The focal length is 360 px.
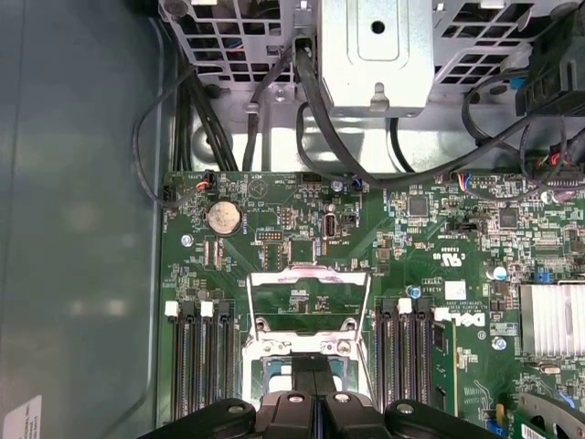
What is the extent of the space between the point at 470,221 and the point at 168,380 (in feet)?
0.694

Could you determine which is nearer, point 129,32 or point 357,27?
point 357,27

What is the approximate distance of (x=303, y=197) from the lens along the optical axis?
0.231 m

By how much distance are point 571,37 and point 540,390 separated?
197 mm

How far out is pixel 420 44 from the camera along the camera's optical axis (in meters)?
0.155

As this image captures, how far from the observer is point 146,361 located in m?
0.211

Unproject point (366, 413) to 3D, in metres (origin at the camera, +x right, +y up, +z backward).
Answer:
(0.021, -0.052, -0.099)

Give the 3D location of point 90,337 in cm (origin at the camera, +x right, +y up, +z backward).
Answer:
(-8.5, -4.9, -15.3)

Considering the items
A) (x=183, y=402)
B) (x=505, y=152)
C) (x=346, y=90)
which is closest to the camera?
(x=346, y=90)

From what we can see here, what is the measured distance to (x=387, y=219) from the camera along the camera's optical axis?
230 mm

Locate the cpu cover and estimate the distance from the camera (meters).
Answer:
(310,275), 0.220 meters

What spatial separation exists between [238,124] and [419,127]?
12.5 centimetres

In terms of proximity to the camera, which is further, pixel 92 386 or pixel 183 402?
pixel 183 402

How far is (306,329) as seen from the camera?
0.223 metres

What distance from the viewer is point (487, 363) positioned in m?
0.222

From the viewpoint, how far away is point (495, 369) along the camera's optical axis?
0.728 ft

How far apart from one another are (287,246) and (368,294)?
0.058 metres

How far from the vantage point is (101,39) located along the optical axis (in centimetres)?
16.2
